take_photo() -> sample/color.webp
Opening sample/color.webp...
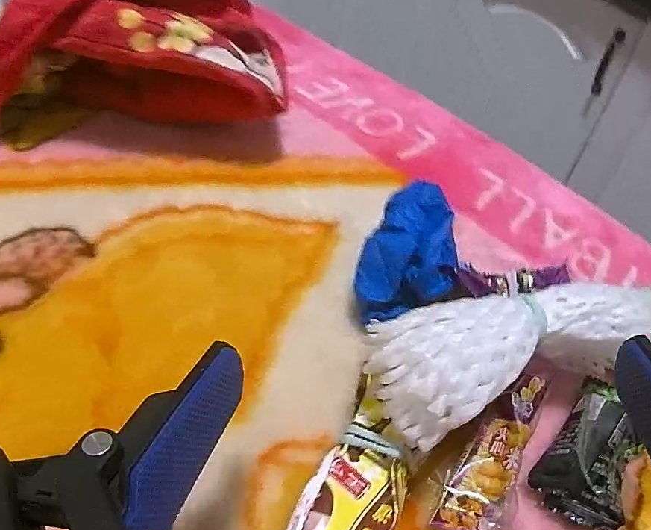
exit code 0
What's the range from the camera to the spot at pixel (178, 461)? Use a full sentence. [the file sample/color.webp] The range from the camera to the spot at pixel (178, 461) is 88mm.
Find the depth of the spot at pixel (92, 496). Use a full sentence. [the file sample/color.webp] The camera is separated from the spot at pixel (92, 496) by 64mm.
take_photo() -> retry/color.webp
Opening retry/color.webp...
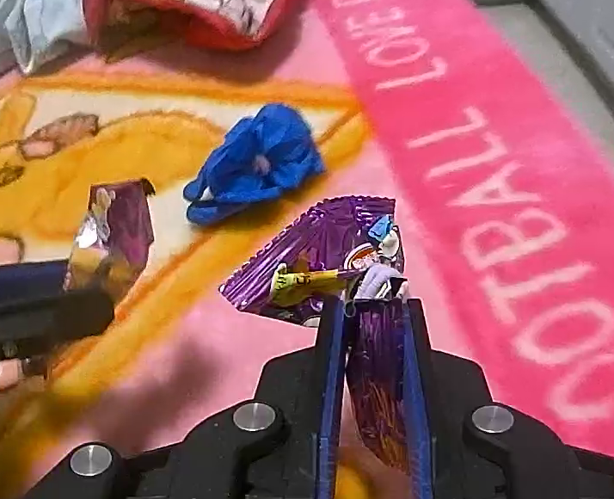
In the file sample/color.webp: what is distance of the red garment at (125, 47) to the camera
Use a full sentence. From the look of it, the red garment at (125, 47) is 230mm from the camera.
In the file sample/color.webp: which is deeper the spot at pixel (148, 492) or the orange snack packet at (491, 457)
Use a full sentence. When the spot at pixel (148, 492) and the orange snack packet at (491, 457) are compared by camera distance, the farther is the orange snack packet at (491, 457).
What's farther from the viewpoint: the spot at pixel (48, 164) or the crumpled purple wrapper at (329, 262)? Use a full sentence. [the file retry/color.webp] Between the spot at pixel (48, 164) and the crumpled purple wrapper at (329, 262), the greater distance from the camera belongs to the spot at pixel (48, 164).
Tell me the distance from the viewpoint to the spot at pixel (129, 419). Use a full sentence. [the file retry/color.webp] In camera coordinates, the spot at pixel (129, 419) has a depth of 222mm.
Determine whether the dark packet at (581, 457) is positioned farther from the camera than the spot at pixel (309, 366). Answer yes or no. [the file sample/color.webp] no
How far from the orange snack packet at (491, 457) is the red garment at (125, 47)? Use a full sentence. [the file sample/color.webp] Taking depth into account, the red garment at (125, 47) and the orange snack packet at (491, 457) are 280mm apart.
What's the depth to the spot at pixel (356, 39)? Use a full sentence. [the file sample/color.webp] The spot at pixel (356, 39) appears at a camera distance of 1109mm.
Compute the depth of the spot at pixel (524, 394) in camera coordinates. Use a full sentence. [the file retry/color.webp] The depth of the spot at pixel (524, 394) is 194mm.
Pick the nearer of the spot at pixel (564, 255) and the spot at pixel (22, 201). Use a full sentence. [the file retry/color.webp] In the depth comparison of the spot at pixel (564, 255) and the spot at pixel (22, 201), the closer one is the spot at pixel (564, 255).
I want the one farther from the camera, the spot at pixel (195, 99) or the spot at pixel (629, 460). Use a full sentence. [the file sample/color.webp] Of the two, the spot at pixel (195, 99) and the spot at pixel (629, 460), the farther is the spot at pixel (195, 99).
